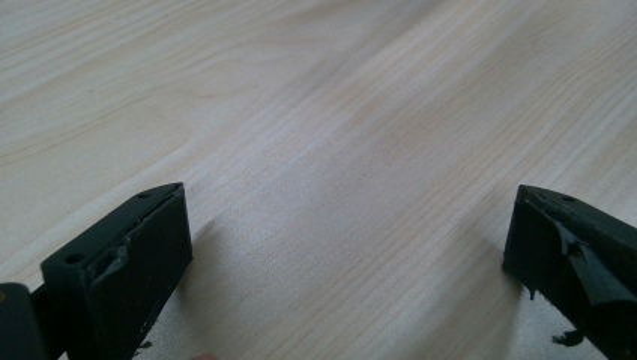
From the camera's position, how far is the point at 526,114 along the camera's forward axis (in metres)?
0.127

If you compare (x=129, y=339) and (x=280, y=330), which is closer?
(x=129, y=339)

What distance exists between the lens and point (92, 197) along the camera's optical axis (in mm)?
111

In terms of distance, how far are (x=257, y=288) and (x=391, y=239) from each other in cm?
4.5

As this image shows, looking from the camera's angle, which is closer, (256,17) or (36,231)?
(36,231)

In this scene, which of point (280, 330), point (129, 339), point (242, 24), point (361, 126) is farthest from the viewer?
point (242, 24)

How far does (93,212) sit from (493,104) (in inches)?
5.98

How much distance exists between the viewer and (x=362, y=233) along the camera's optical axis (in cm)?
10.6

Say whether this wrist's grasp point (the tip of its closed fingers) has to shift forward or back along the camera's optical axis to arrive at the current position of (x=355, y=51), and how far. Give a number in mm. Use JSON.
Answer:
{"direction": "forward", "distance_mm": 27}

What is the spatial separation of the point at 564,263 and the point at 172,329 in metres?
0.102

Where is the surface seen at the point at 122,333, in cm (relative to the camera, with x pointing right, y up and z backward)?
(-3.8, -3.0, -6.3)

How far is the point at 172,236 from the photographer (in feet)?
0.261

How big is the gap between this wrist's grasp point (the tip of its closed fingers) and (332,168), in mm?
13

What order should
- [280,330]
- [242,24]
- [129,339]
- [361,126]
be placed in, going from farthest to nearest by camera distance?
[242,24] > [361,126] > [280,330] > [129,339]

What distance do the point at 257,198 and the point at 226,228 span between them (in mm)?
14

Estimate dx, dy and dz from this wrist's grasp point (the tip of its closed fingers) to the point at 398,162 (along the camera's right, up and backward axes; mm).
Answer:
(19, 14, -4)

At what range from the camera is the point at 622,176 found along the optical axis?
0.379 ft

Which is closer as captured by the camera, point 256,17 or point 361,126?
point 361,126

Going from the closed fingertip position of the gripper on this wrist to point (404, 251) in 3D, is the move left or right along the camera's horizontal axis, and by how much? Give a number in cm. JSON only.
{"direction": "right", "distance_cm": 1.8}

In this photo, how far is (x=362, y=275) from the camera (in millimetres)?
100

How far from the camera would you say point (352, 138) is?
0.399ft

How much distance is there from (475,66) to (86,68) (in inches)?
6.47

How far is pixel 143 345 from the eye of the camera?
9.1 centimetres

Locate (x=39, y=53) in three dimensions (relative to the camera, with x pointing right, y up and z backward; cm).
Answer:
(-12.0, 5.5, -13.9)

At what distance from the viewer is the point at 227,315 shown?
95mm

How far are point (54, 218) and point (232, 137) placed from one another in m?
0.064

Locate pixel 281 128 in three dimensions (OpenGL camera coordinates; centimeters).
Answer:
(-1.4, 2.0, -12.3)
